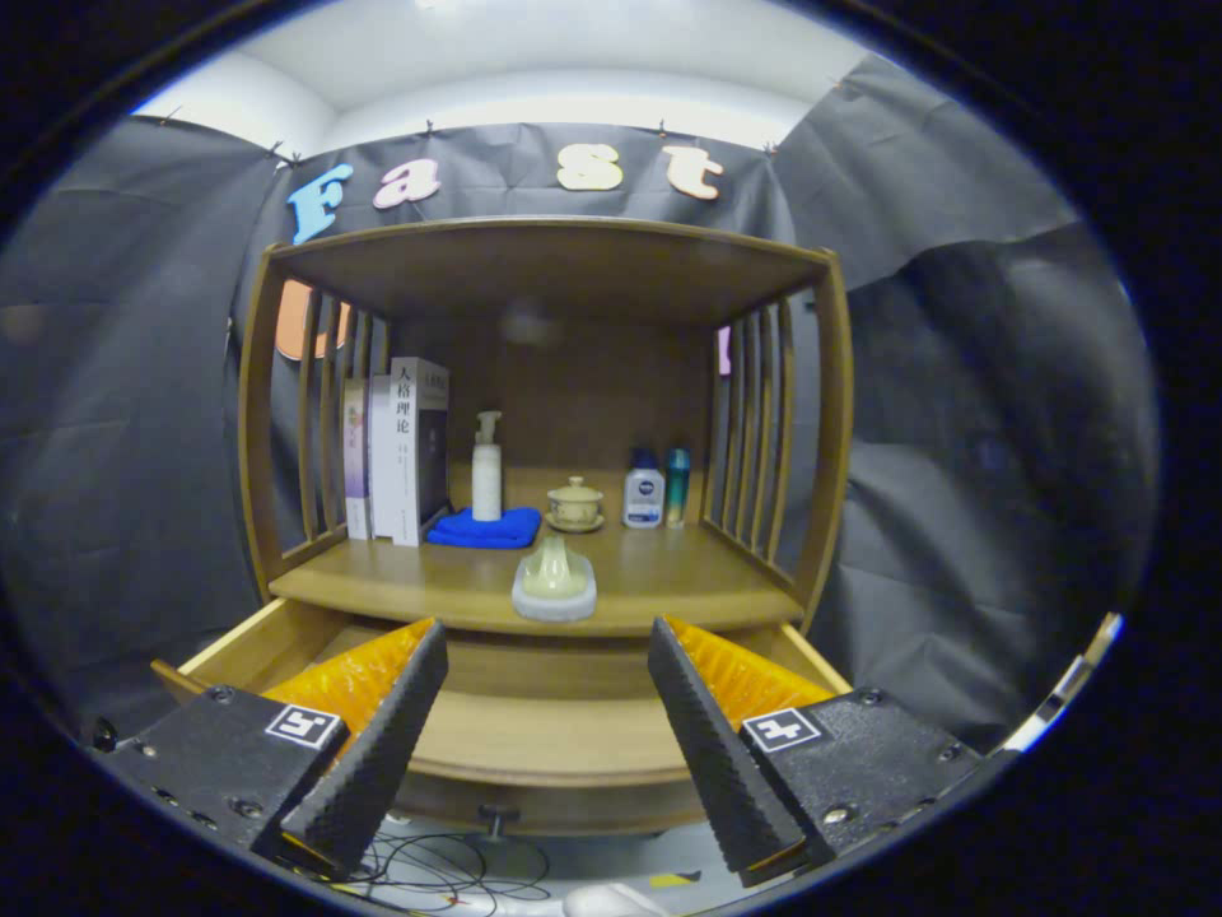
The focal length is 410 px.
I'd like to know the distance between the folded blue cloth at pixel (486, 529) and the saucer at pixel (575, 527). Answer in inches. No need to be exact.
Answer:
Estimated: 5 in.
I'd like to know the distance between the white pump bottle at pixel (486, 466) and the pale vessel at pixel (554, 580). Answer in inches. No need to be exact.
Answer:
Estimated: 12 in.
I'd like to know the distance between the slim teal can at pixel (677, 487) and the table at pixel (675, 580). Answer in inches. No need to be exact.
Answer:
Estimated: 10 in.
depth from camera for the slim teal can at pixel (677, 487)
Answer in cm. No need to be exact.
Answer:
That's 63 cm.
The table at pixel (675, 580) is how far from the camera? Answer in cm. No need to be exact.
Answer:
42 cm or so.
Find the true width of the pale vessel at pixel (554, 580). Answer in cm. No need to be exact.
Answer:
Probably around 7 cm.
